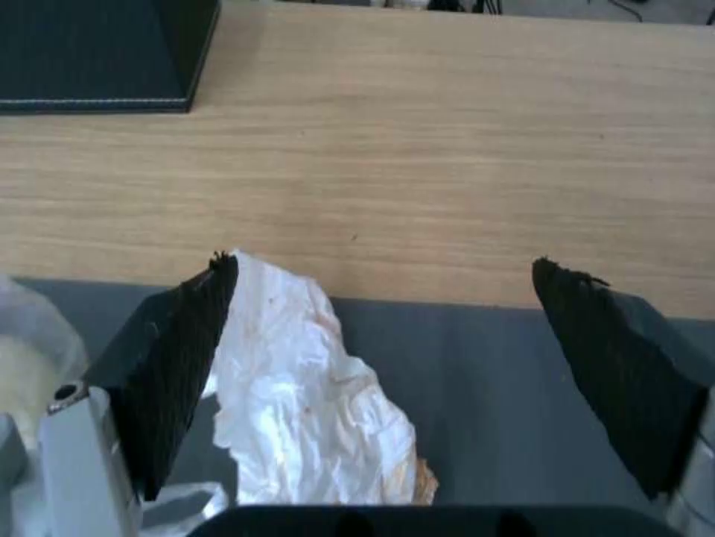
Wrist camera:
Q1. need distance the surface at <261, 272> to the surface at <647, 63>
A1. 36.6 centimetres

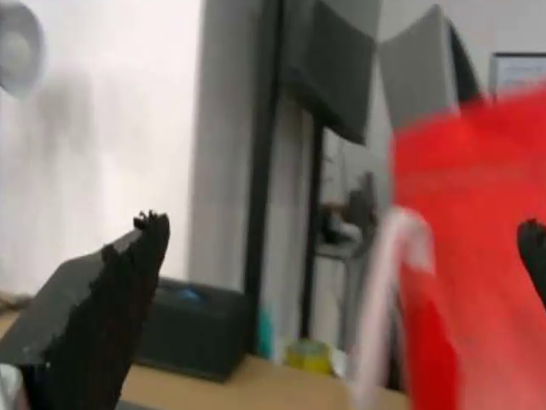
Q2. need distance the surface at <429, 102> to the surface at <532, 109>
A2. 152.8 centimetres

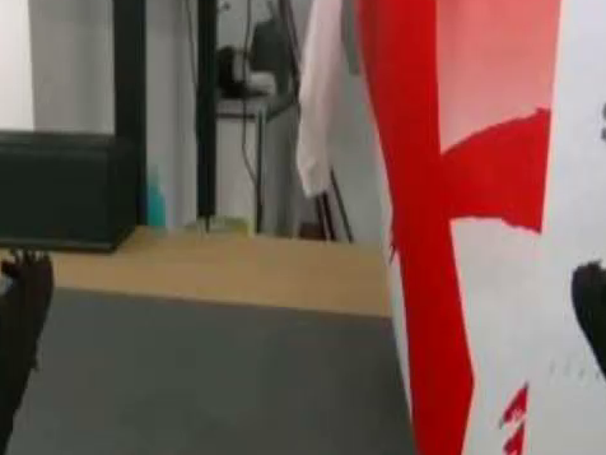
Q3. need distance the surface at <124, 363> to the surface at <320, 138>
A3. 24.1 centimetres

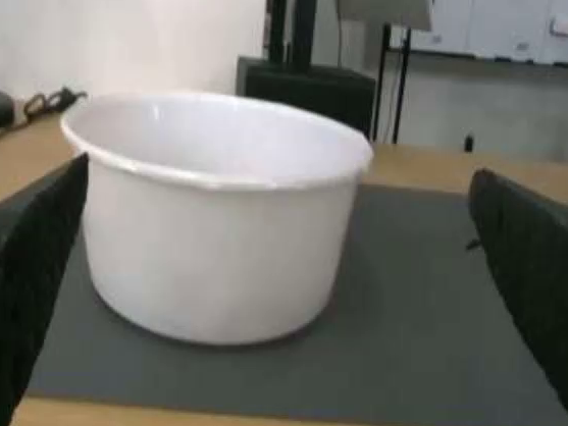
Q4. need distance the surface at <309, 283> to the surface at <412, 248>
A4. 20.2 centimetres

